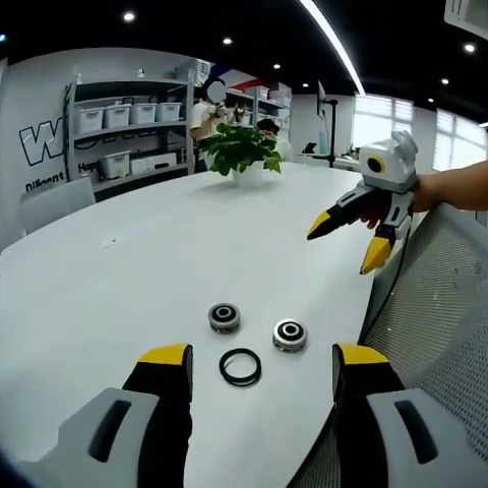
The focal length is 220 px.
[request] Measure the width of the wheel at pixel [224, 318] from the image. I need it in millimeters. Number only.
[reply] 40
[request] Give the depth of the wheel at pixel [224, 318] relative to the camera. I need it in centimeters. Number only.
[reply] 25.4
